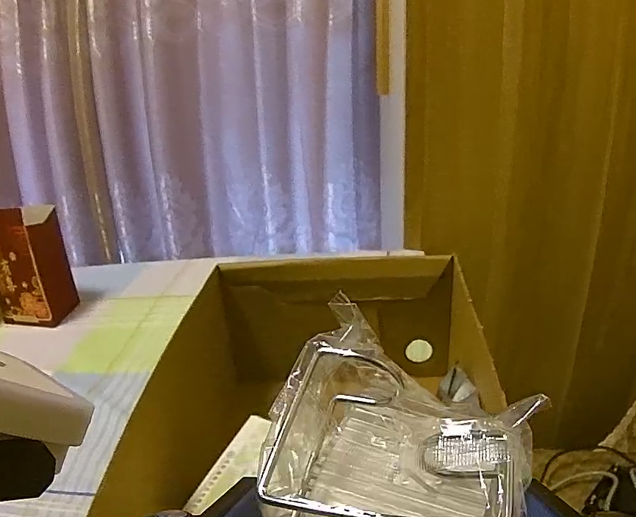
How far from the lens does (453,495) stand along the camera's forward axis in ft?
0.378

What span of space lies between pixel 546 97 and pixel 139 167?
1255 millimetres

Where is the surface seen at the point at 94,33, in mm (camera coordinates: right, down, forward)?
(-652, -669, 1411)

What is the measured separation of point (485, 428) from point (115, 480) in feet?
0.691

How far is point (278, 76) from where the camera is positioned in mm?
1481

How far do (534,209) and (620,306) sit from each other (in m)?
0.238

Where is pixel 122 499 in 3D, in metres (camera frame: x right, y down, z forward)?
(-0.107, 0.121, 0.257)

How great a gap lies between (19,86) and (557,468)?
1720mm

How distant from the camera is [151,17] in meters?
1.413

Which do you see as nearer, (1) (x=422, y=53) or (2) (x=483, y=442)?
(2) (x=483, y=442)

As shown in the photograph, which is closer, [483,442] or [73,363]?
[483,442]

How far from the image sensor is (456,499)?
0.114m

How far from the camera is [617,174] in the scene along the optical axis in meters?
0.711

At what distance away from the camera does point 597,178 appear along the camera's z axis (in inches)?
28.21

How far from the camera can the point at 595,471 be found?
0.722 m

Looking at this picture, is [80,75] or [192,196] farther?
[192,196]

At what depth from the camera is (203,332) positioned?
42.9 centimetres
